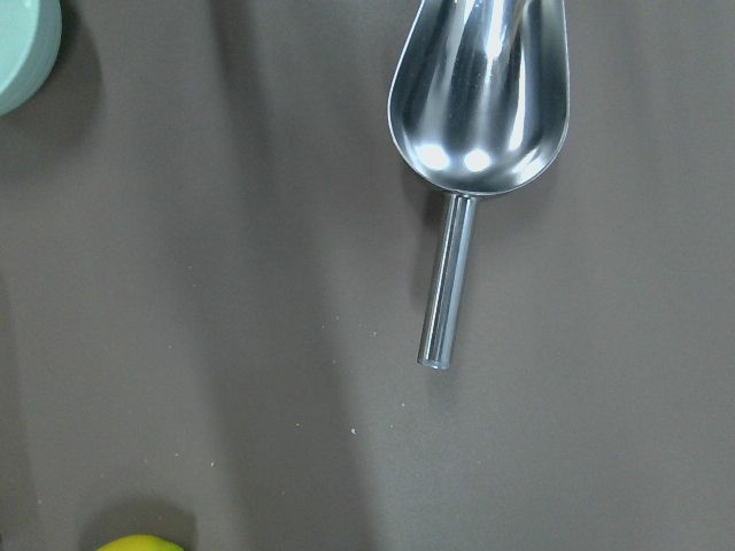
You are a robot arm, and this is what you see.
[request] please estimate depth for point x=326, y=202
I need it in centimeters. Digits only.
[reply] 33
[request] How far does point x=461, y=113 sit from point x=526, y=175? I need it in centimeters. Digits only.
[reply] 5
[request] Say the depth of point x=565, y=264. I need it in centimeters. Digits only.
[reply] 33
